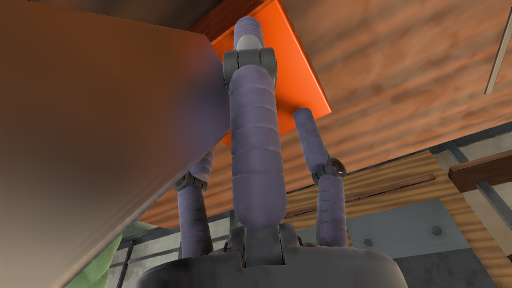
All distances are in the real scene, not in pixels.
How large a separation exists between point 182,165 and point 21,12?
0.03m

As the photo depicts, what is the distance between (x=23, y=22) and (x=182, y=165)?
0.097 ft

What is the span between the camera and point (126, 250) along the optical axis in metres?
3.49

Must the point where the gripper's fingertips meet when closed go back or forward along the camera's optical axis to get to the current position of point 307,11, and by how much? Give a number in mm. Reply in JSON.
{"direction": "forward", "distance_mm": 27}

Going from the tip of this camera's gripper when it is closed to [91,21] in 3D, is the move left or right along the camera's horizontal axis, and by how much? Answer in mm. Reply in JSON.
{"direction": "left", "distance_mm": 28}

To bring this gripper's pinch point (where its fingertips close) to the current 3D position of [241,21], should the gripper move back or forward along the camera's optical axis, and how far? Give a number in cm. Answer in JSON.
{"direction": "back", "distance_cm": 3.5}

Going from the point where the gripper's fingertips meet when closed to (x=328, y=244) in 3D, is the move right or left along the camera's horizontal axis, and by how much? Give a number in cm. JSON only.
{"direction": "right", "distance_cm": 3.3}

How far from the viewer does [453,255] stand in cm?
106.6

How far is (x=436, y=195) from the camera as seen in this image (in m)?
1.26

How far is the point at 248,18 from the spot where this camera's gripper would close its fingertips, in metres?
0.05

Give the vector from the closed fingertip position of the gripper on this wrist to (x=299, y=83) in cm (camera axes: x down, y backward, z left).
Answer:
(-1.3, -0.1, -2.9)

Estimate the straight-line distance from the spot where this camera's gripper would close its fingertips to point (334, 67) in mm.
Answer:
112

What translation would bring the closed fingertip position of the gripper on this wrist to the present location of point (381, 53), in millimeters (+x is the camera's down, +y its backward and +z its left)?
(-58, -57, -117)

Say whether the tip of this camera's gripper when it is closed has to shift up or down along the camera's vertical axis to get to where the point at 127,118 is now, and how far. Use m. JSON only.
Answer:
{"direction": "down", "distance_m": 0.021}

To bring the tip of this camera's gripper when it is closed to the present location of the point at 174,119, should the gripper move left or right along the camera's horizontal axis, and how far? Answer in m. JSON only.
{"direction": "left", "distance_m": 0.016}

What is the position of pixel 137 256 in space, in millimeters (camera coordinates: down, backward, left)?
(1798, -3250, 1894)

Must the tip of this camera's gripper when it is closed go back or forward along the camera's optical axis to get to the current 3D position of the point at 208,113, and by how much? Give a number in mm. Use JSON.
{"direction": "back", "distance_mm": 74}

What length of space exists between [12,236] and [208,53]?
2.62 inches

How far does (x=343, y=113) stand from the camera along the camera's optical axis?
0.24m

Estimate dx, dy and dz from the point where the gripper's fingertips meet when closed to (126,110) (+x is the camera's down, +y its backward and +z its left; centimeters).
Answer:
(2.0, 9.5, 2.1)
